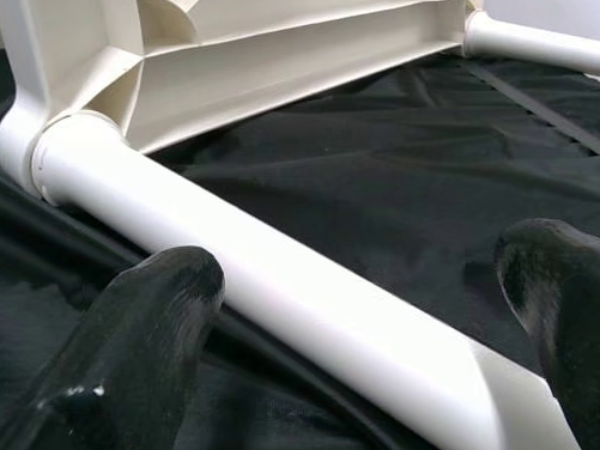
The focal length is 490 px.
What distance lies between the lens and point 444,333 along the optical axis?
0.417ft

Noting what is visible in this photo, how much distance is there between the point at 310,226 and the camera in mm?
212

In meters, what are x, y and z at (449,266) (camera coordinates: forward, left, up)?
(0.183, -0.057, -0.015)

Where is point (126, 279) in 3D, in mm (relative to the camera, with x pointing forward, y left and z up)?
(79, 28, -9)

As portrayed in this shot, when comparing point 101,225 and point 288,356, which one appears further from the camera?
point 101,225

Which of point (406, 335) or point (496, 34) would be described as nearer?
point (406, 335)

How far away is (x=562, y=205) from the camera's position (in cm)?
21.8

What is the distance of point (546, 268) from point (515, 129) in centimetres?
28.0

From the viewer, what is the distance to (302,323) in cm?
13.8

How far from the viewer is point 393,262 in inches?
7.43

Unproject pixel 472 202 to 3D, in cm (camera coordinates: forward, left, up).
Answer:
(21.5, -7.7, 1.0)

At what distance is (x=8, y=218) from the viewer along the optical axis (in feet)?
0.679

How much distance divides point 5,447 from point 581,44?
545 mm

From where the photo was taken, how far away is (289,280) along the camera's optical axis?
144 millimetres

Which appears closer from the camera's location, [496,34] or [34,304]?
[34,304]

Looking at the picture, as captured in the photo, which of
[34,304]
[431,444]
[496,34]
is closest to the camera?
[431,444]

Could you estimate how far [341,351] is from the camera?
0.131 m

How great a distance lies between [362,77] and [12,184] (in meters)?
0.291

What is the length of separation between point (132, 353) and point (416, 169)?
204 millimetres

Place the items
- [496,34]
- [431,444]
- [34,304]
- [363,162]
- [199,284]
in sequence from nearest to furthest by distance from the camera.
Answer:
[199,284]
[431,444]
[34,304]
[363,162]
[496,34]

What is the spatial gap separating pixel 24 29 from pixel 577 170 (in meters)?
0.289

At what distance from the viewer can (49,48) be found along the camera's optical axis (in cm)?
22.8

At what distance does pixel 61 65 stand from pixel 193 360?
19.8 cm
